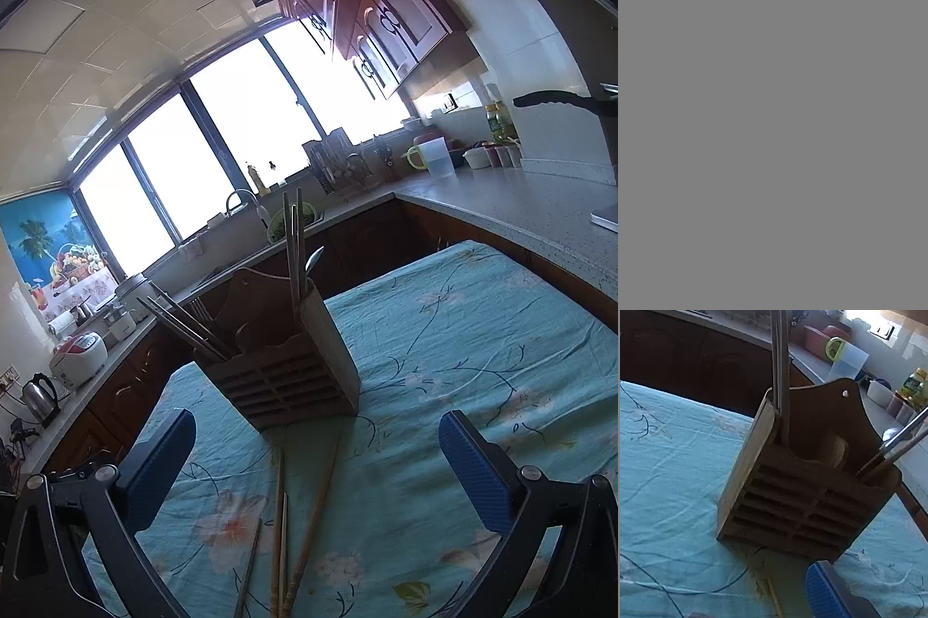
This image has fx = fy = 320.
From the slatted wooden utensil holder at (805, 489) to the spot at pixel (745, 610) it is 12.6 centimetres.
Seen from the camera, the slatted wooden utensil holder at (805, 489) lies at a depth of 31.2 centimetres.
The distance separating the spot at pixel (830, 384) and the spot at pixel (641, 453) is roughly 24.2 centimetres.
